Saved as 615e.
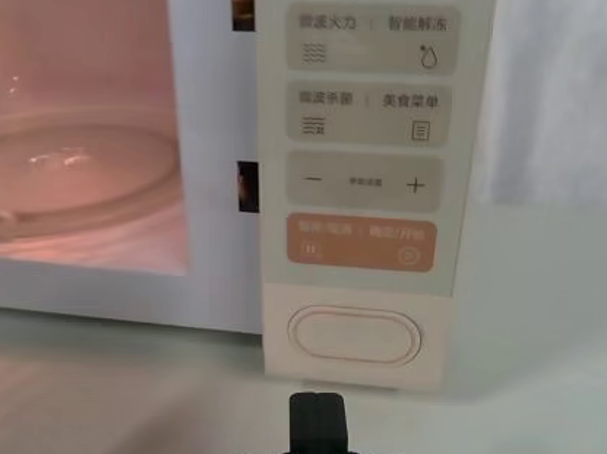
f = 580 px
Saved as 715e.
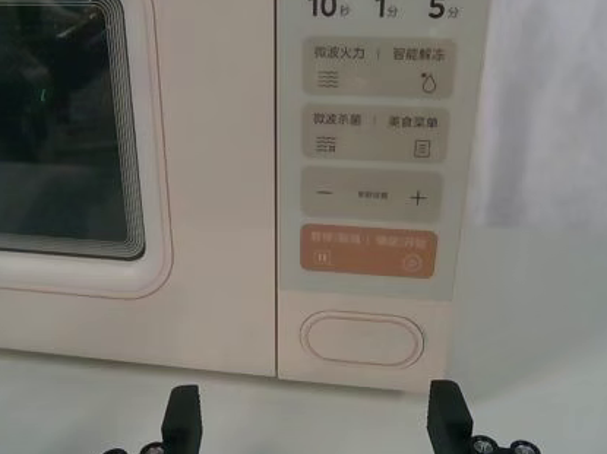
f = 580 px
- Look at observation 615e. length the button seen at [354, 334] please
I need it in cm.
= 5.7
